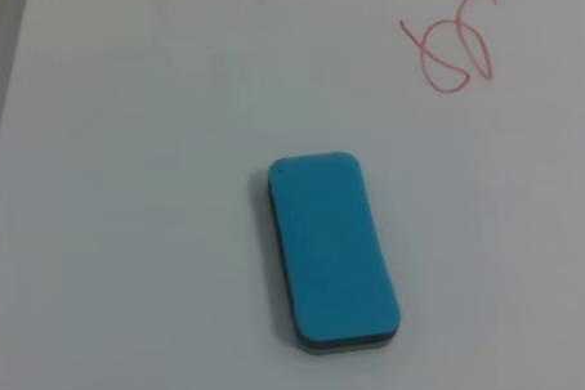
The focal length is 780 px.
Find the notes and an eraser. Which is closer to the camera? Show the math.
Notes: pixel (452, 41), depth ≈ 46.0 cm
Eraser: pixel (330, 251), depth ≈ 38.2 cm
Depths: 38.2 < 46.0
Answer: eraser
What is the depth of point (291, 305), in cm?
37.7
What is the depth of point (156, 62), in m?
0.462
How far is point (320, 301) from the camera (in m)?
0.370
